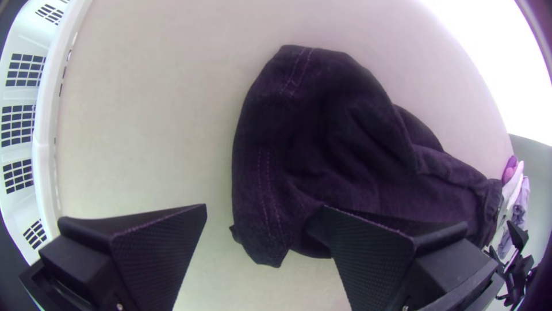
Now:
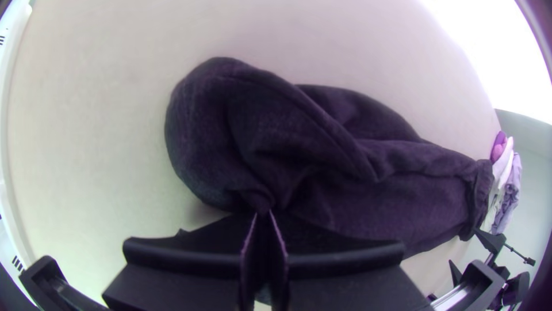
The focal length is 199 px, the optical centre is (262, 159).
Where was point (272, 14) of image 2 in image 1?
[351, 42]
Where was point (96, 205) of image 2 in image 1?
[179, 177]
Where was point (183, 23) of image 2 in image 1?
[288, 35]
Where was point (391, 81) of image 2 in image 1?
[425, 103]
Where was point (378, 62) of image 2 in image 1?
[417, 87]
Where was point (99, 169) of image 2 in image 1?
[193, 142]
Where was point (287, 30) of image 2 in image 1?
[361, 56]
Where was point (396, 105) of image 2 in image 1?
[428, 122]
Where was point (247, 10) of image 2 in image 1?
[335, 35]
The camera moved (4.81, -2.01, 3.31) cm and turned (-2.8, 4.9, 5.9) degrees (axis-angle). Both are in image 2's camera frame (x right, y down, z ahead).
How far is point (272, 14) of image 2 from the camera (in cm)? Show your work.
Match in image 1: (351, 42)
Lens distortion: too large to triangulate
Depth by eye ~ 10.4 cm
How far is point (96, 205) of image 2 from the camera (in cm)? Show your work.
Match in image 1: (179, 177)
Lens distortion: too large to triangulate
Depth by eye ~ 10.7 cm
